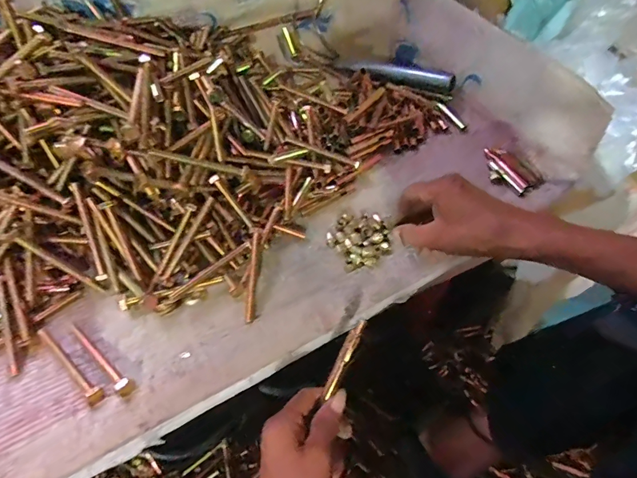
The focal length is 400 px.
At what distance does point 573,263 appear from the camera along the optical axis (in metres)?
0.336

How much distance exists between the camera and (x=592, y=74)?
617mm

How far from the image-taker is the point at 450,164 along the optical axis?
582mm

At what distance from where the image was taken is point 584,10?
0.713 meters

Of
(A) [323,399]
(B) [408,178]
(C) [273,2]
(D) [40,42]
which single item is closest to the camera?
(A) [323,399]

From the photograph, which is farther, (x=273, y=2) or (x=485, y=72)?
(x=273, y=2)

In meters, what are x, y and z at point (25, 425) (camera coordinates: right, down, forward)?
(-0.262, 0.167, 0.367)

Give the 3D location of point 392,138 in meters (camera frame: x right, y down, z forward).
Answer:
(0.111, -0.148, 0.587)

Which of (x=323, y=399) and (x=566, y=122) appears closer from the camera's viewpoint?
(x=323, y=399)

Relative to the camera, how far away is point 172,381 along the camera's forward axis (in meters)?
0.386

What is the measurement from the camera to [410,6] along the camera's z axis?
64.7 cm

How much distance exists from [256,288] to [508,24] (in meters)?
0.681

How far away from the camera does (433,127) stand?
613mm

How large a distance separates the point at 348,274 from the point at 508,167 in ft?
0.950

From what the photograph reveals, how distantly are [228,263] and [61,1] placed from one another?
0.521 metres

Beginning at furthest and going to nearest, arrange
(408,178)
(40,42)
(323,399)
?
(408,178)
(40,42)
(323,399)

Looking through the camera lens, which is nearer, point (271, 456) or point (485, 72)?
point (271, 456)

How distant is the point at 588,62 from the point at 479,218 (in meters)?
0.457

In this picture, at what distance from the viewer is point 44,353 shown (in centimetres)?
40.6

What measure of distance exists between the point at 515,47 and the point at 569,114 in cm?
11.7

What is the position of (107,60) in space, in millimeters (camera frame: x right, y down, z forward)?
(-231, -196, 447)

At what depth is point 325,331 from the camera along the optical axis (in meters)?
0.421

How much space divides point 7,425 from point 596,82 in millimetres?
869
